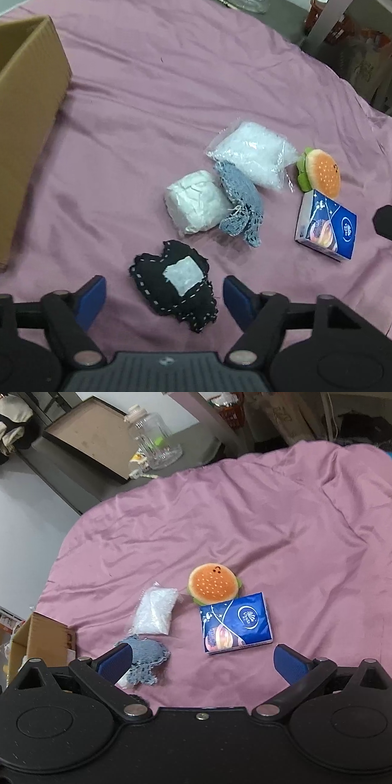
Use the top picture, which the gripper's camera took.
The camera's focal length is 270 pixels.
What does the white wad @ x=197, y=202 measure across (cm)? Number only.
4
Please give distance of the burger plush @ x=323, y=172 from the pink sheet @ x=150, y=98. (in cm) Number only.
19
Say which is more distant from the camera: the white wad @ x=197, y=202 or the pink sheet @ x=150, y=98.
pink sheet
